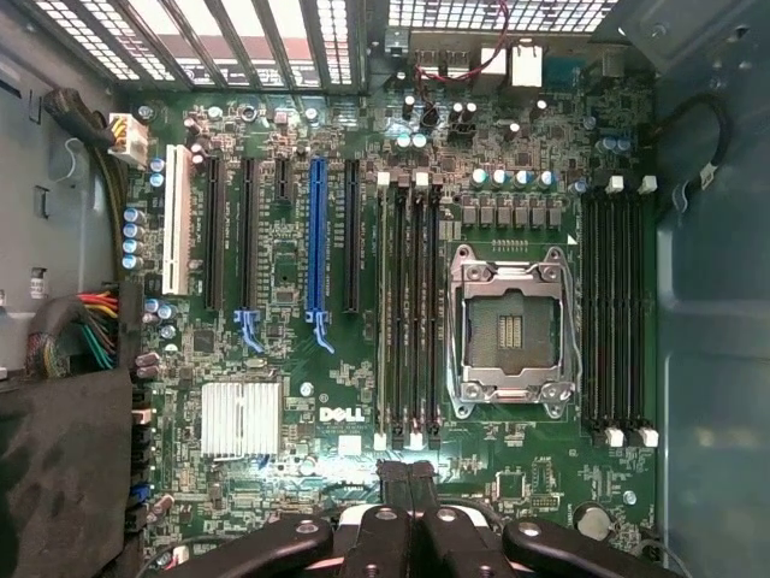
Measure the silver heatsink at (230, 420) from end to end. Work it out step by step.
Real span: about 4.4 cm
Endpoints: (202, 420), (279, 420)
Apparent span = 279 - 202 = 77 px
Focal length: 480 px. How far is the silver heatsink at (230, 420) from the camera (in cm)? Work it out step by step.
Distance = focal length * real span / apparent span = 480 * 4.4 / 77 = 27.4 cm
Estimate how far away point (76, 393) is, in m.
0.21
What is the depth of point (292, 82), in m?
0.28
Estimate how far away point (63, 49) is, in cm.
23.7
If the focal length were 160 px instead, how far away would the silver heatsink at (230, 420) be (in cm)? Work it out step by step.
Distance = focal length * real span / apparent span = 160 * 4.4 / 77 = 9.1 cm
